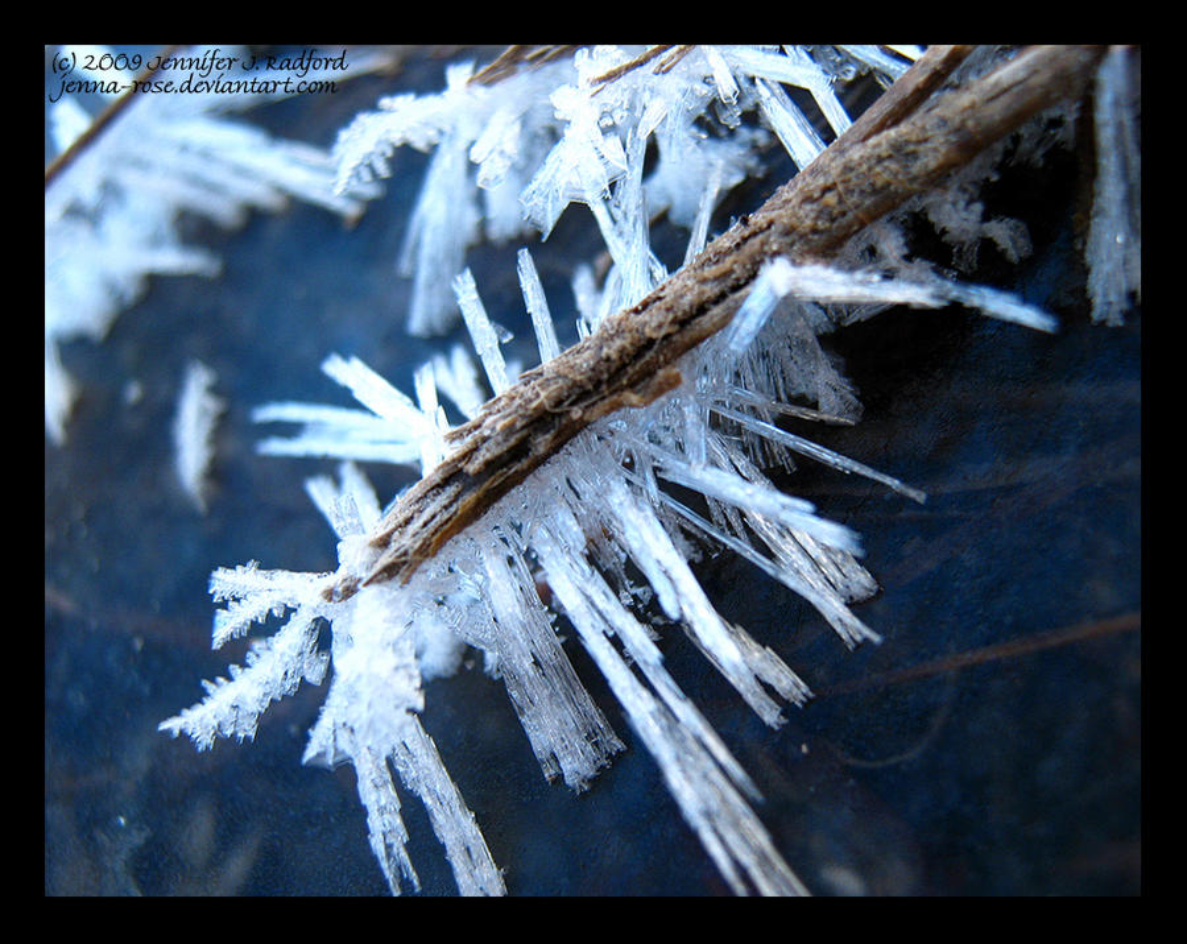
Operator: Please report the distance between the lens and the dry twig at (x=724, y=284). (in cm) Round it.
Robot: around 5 cm
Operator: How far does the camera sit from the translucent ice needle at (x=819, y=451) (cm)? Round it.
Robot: around 5 cm
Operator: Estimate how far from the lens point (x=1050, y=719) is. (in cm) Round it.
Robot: around 5 cm
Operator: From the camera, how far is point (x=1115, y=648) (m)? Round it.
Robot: around 0.05 m
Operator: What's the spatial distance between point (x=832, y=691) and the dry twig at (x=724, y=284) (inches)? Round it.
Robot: around 1 in
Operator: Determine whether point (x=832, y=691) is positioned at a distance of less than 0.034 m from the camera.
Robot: no
